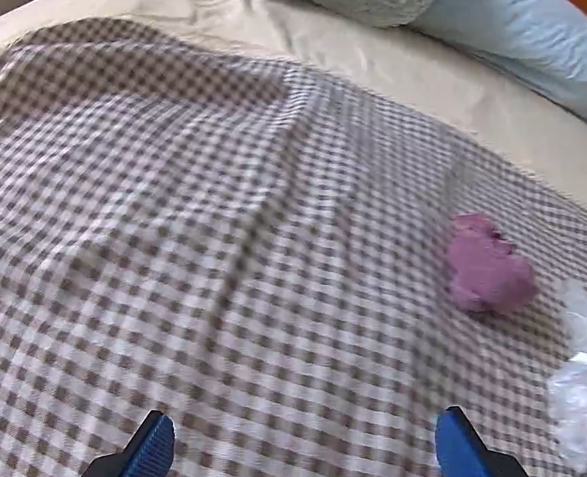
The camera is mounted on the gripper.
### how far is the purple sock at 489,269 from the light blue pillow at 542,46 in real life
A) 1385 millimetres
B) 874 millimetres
B

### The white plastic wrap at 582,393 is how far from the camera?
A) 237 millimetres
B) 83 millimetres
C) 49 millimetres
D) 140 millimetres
A

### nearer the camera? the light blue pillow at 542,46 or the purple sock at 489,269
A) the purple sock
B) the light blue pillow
A

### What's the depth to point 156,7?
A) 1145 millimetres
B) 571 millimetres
B

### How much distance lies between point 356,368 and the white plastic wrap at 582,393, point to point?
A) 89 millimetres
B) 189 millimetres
B

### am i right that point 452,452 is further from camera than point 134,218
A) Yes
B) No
B

